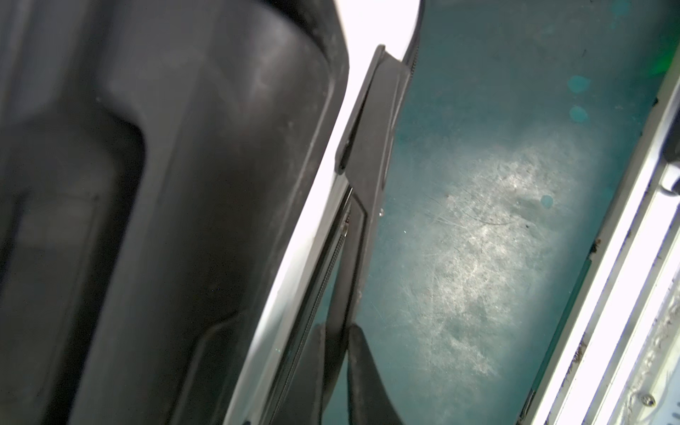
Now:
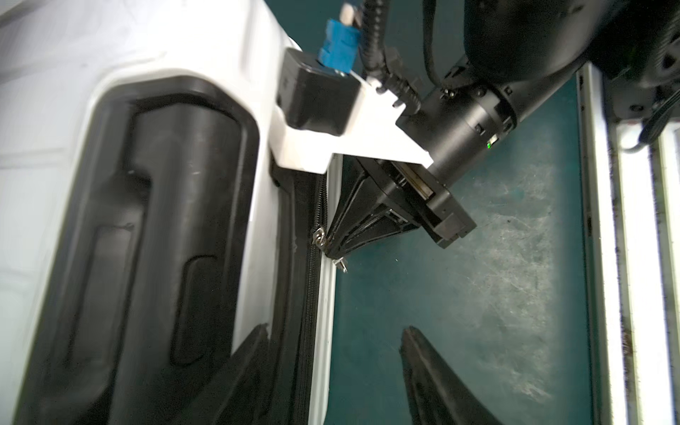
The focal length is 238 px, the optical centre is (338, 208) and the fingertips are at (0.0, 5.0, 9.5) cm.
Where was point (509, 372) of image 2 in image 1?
[475, 353]
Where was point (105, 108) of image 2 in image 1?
out of view
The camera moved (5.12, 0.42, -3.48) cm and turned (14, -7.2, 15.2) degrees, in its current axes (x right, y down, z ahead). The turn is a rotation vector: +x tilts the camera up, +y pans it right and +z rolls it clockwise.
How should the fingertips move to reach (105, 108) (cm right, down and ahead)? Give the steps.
Same point in image 1: out of view, so can't triangulate
Depth by eye ≈ 9.3 cm
Right of the camera ≈ -9.1 cm
Down from the camera ≈ -3.7 cm
Offset = (right, down, depth) - fingertips = (-9.1, -3.7, 9.3) - (0.0, 5.0, 9.5) = (-9.1, -8.7, -0.2) cm
If I closed now, would that point be between the fingertips? no
